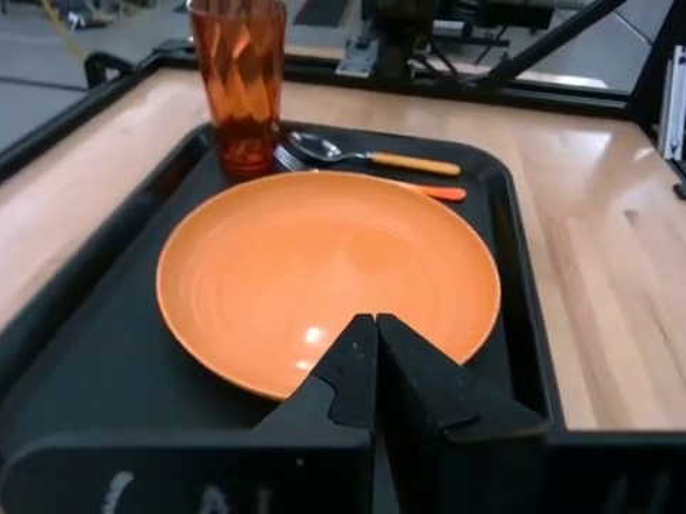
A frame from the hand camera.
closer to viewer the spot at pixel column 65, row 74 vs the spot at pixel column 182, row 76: The spot at pixel column 182, row 76.
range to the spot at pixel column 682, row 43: 23.7in.
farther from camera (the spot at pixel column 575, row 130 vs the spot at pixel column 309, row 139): The spot at pixel column 575, row 130.
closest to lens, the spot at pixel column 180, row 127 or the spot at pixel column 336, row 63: The spot at pixel column 180, row 127.
